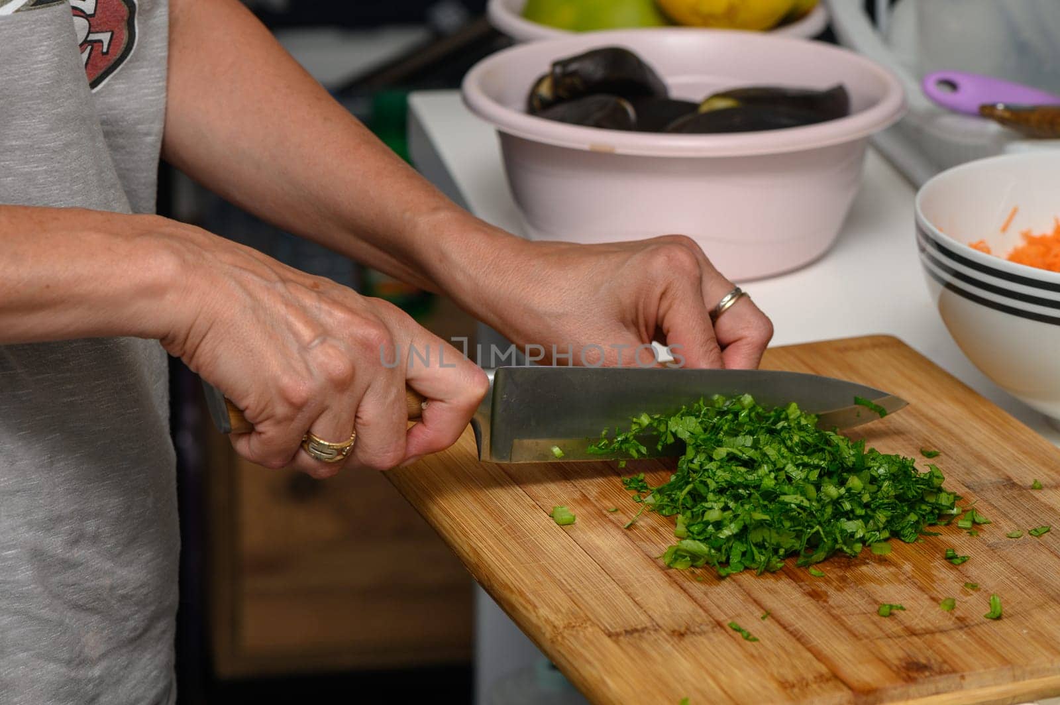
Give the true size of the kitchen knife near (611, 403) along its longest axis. Approximately 13.8 inches.
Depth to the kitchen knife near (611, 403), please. Maybe 35.6 inches.
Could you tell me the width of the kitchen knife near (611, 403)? Something like 1.7 inches.
